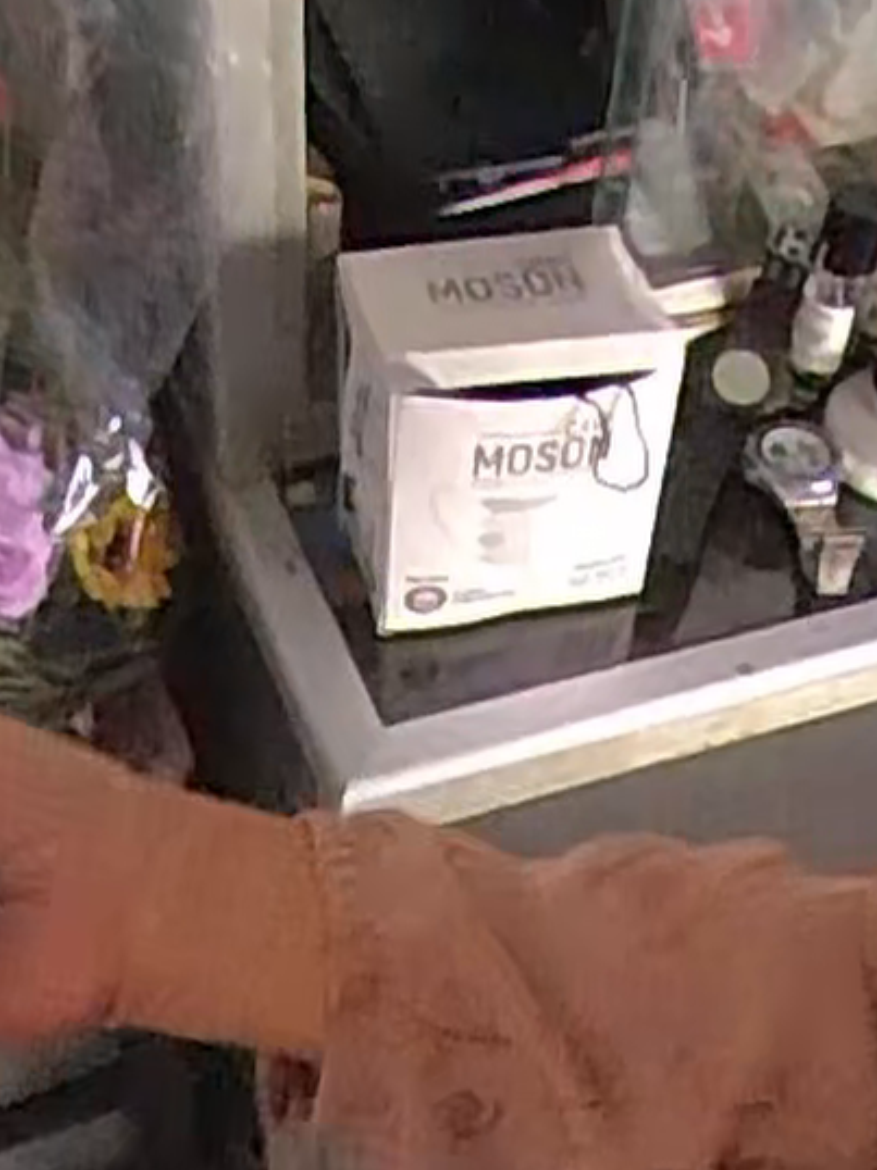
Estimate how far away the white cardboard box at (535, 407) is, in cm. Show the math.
Edges: (511, 236), (511, 620)
True span ≈ 16.4 cm
Apparent span = 620 − 236 = 384 px
Focal length ≈ 1690 px
Depth = focal length × true span ÷ apparent span = 1690 × 16.4 ÷ 384 = 72.2 cm
